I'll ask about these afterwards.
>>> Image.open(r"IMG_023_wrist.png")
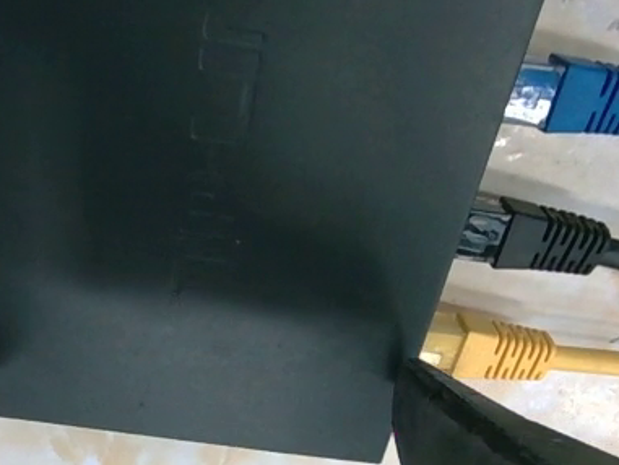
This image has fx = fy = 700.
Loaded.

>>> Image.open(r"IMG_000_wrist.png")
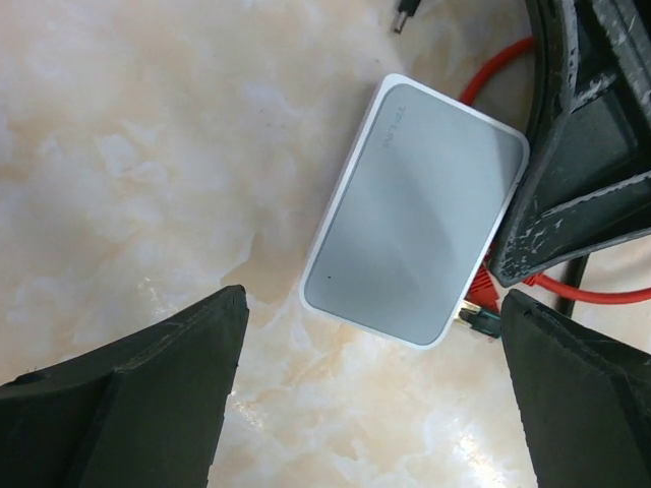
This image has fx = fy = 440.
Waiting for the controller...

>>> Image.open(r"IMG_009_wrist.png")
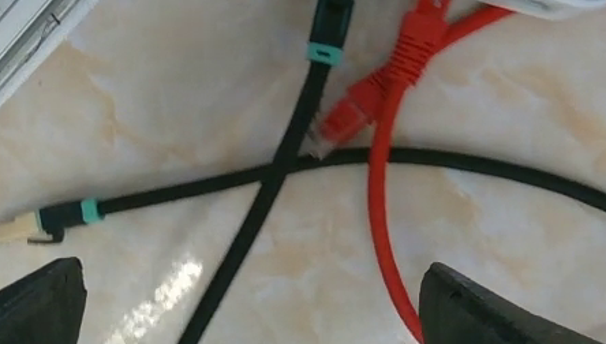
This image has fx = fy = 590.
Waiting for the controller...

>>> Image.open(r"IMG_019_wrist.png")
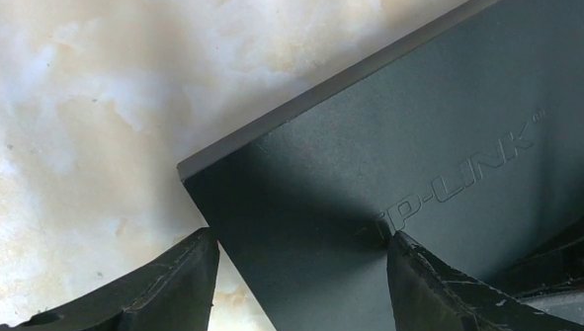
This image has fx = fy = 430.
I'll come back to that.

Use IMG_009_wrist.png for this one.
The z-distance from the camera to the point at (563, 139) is 8.6 inches.
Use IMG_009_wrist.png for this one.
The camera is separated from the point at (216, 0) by 8.1 inches.
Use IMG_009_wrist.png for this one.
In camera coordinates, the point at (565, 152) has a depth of 8.7 inches.
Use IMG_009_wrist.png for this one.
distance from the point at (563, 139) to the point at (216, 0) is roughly 5.2 inches
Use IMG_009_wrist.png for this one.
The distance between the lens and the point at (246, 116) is 8.3 inches.
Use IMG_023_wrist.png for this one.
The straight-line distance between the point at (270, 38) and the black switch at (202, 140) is 0.8 inches.
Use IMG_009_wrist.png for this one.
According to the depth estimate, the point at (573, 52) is 8.5 inches from the camera.
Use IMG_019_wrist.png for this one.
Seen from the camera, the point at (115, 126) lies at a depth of 5.5 inches.
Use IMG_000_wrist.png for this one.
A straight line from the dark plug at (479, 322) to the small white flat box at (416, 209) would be 2.9 inches long.
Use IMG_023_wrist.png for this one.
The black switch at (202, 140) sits 5.0 inches from the camera.
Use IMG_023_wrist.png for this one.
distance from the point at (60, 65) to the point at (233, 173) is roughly 1.4 inches
